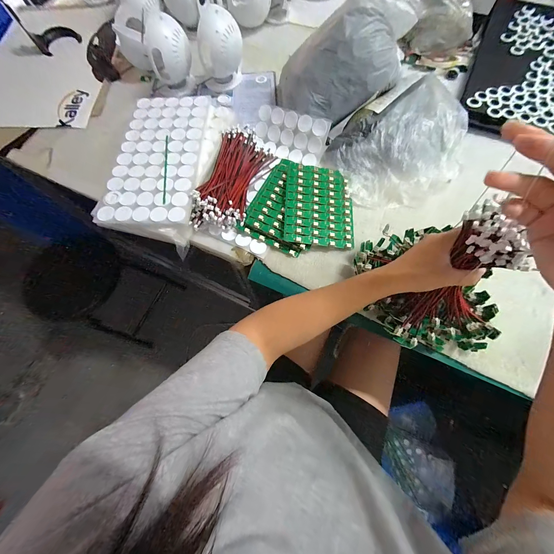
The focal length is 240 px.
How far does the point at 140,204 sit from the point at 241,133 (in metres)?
0.238

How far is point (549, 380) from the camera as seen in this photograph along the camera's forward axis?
0.203 meters

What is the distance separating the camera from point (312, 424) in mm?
330

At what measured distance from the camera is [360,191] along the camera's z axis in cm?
45.0

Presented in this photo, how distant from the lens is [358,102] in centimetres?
45.7

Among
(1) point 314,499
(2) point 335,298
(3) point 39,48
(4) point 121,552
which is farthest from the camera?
(3) point 39,48

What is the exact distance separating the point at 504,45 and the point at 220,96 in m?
0.680

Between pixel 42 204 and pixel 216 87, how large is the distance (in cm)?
49.6

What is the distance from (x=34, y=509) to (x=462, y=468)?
102.7 cm

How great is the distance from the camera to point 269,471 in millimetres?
241

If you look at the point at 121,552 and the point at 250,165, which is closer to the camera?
the point at 121,552

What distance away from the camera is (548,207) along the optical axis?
0.185 m

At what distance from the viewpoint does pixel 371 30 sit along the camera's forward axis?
0.397 m

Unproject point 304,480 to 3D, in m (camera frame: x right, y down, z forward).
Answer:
(0.028, 0.211, 0.249)

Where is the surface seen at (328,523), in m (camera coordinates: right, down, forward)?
(0.048, 0.230, 0.224)

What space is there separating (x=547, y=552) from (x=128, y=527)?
0.978 feet

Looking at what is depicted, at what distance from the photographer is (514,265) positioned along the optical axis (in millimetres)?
224

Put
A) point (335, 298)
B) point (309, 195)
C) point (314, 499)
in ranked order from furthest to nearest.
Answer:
1. point (309, 195)
2. point (335, 298)
3. point (314, 499)

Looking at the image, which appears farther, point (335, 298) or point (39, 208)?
point (39, 208)

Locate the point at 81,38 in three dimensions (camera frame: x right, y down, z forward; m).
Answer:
(-0.546, -0.666, 0.671)

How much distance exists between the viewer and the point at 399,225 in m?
0.447

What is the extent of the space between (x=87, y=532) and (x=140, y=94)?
0.770 meters

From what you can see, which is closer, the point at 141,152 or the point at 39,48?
the point at 141,152
